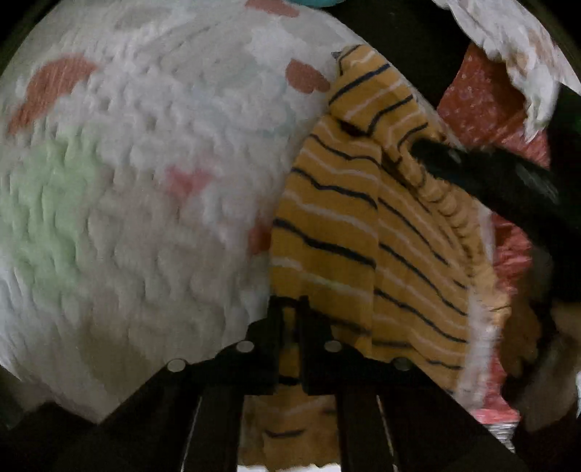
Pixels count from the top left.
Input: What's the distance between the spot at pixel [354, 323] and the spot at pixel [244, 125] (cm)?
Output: I'd say 15 cm.
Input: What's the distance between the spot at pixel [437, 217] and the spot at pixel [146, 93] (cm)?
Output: I'd say 32 cm.
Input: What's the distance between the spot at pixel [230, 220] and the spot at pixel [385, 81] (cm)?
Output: I'd say 17 cm.
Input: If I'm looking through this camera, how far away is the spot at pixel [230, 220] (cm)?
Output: It's 12 cm away.
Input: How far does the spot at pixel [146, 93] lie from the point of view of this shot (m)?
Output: That's 0.10 m.
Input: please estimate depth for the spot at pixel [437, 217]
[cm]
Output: It's roughly 24 cm from the lens.
